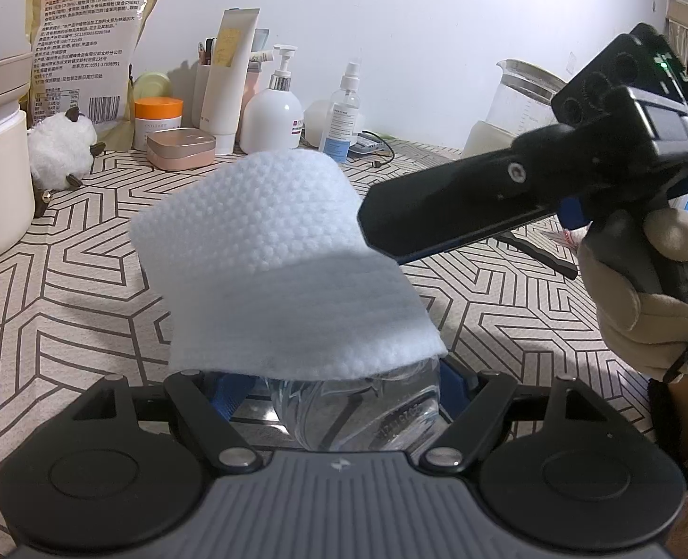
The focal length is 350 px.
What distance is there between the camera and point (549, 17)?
0.546 meters

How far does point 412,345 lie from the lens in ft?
0.368

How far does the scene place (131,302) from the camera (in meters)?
0.168

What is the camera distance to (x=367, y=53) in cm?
50.0

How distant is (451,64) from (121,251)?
65.0cm

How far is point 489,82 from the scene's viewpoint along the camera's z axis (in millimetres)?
619

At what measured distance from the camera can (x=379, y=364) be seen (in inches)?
4.24

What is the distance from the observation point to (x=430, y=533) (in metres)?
0.043

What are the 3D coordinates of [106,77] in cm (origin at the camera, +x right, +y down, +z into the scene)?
(-25.1, -21.4, 26.3)

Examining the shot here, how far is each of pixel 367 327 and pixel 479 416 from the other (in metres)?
0.047

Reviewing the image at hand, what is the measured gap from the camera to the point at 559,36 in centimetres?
58.4

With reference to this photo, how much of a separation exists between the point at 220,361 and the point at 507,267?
26.1 centimetres

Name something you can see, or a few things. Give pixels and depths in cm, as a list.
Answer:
- white wall (429, 38): 51.9 cm

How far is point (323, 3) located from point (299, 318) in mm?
526

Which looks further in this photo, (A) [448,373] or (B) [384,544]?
(A) [448,373]

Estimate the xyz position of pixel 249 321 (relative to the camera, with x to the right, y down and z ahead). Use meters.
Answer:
(-0.031, 0.014, 0.112)

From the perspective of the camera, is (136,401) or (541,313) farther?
(541,313)

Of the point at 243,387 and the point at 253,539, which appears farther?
the point at 243,387
